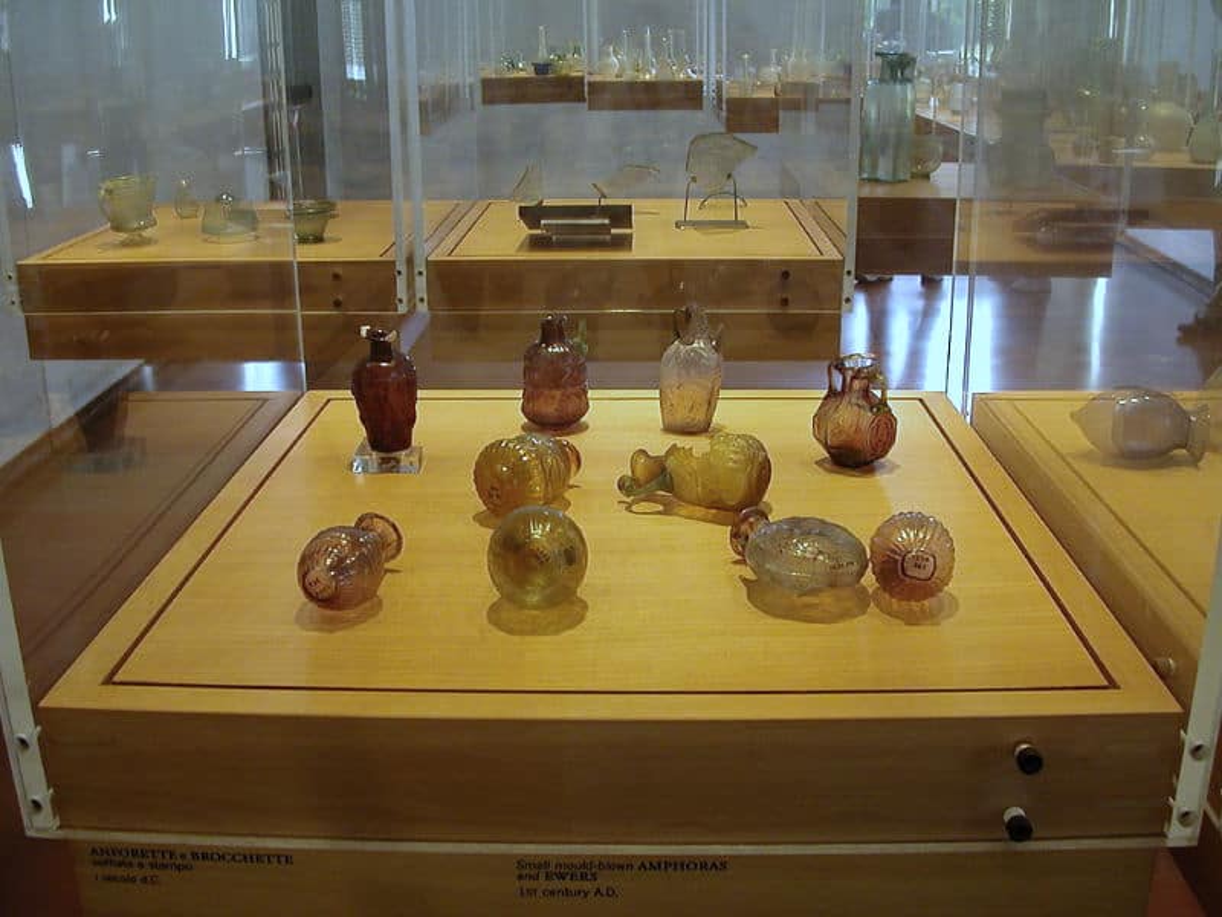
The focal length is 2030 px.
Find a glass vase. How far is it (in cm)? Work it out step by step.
Position in the image: (691, 375)
Opposite edges: (686, 431), (695, 306)
Size in the image = sqrt((695 - 686)^2 + (431 - 306)^2) = 125 px
Real size ≈ 10.5 cm
Distance = focal length * real size / size in the image = 2030 * 10.5 / 125 = 170.5 cm
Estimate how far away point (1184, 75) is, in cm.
148.4
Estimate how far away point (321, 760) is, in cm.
128.9
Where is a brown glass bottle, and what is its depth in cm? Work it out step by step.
Position in the image: (385, 393)
Opposite edges: (379, 329), (391, 451)
Size in the image = sqrt((391 - 379)^2 + (451 - 329)^2) = 123 px
Real size ≈ 9.8 cm
Distance = focal length * real size / size in the image = 2030 * 9.8 / 123 = 161.7 cm
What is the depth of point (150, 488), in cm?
156.9
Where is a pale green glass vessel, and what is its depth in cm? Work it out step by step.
Position in the image: (536, 557)
Opposite edges: (533, 506), (539, 607)
Size in the image = sqrt((539 - 533)^2 + (607 - 506)^2) = 101 px
Real size ≈ 6.8 cm
Distance = focal length * real size / size in the image = 2030 * 6.8 / 101 = 136.7 cm
